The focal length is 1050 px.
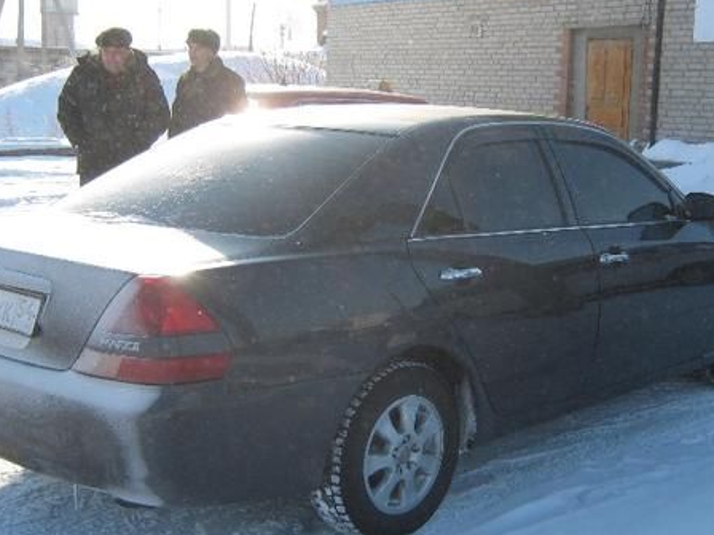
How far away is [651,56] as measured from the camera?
574 inches

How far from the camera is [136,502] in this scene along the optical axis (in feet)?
10.2

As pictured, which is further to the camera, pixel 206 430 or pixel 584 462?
pixel 584 462

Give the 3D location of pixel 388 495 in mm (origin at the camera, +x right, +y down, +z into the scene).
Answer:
(106, 777, 3563)

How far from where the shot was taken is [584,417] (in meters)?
4.89

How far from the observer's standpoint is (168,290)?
9.97 ft

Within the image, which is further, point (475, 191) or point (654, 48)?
point (654, 48)

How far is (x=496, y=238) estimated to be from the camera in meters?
3.97

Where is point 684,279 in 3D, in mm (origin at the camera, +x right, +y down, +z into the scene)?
(1514, 55, 4817)

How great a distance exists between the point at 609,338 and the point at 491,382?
2.48ft

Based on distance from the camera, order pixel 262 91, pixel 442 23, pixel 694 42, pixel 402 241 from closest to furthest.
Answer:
pixel 402 241 → pixel 262 91 → pixel 694 42 → pixel 442 23

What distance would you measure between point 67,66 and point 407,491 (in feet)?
125

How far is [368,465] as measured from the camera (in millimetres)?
3492

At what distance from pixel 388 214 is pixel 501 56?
13.9 m

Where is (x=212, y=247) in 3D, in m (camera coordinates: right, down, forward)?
(-0.45, -0.06, 3.34)

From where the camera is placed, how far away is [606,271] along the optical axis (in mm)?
4368

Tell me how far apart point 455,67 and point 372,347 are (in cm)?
1504

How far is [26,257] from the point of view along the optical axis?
3363 millimetres

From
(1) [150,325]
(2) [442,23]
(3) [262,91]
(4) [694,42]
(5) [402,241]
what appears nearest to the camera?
(1) [150,325]

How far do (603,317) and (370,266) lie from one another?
4.30ft

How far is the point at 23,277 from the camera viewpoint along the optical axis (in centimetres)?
332

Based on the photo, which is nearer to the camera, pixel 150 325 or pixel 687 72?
pixel 150 325

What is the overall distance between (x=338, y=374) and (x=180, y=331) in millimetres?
565
